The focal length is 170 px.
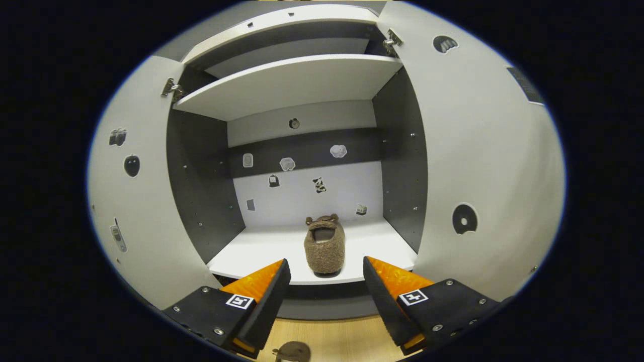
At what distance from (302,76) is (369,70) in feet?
0.472

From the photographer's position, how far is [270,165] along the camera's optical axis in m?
0.508

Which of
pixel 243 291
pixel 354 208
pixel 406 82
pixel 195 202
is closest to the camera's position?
pixel 243 291

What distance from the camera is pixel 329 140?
19.42 inches

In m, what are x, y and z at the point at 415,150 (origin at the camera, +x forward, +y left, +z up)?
(0.269, -0.181, 0.076)

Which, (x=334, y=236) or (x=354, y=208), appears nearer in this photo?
(x=334, y=236)

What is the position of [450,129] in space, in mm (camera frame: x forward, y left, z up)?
(132, -148, 73)

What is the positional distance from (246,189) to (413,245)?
1.792 ft

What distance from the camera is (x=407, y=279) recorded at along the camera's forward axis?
8.7cm

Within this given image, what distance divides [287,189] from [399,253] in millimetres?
401

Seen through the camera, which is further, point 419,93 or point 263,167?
point 263,167

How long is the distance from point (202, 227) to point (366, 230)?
1.534ft

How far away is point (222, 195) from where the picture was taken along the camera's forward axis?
1.439ft

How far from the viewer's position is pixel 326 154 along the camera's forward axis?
0.504m

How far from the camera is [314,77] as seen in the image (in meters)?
0.276

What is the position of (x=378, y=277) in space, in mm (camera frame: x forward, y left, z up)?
(99, -42, -81)

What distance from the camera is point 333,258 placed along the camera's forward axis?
25.6cm

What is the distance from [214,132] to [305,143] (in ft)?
1.004

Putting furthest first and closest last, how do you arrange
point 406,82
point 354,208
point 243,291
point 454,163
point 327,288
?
point 354,208 → point 327,288 → point 406,82 → point 454,163 → point 243,291

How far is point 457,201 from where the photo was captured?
0.138 m

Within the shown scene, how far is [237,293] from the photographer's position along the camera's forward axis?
0.074 metres

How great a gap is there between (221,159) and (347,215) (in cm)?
48.2
